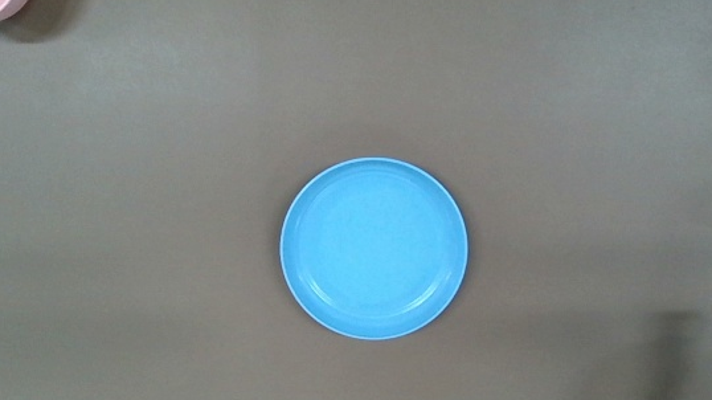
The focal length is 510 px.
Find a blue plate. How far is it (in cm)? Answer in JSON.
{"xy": [373, 249], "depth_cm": 56.3}
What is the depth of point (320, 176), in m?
0.536
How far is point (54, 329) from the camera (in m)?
0.604
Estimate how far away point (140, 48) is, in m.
0.532
